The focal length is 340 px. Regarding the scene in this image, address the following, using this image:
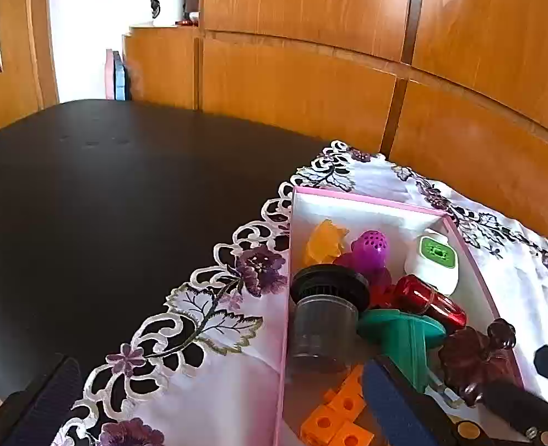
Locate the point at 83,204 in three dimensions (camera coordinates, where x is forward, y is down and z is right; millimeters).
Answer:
(348, -25, -218)

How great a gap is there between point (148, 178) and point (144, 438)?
322 mm

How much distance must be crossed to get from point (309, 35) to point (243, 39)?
0.128 m

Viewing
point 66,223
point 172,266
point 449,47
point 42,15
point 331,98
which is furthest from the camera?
point 42,15

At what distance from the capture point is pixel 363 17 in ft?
1.531

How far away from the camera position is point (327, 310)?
0.669 ft

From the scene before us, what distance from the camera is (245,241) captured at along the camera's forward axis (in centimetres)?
32.4

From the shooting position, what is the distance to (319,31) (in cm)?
50.7

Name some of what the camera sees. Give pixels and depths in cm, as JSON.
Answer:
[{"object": "dark table", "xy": [90, 212], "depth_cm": 33.7}, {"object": "orange blocks", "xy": [336, 425], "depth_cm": 16.4}]

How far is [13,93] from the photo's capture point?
125.8 centimetres

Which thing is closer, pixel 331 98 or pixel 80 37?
pixel 331 98

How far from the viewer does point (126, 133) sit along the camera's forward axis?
1.750 ft

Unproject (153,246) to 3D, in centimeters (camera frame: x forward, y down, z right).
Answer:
(30.3, 2.1, -11.3)

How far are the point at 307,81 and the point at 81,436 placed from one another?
23.20 inches

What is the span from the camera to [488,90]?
0.439m

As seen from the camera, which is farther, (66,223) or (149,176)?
(149,176)

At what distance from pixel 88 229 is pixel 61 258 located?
0.048m

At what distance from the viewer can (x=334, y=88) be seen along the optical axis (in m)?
0.553
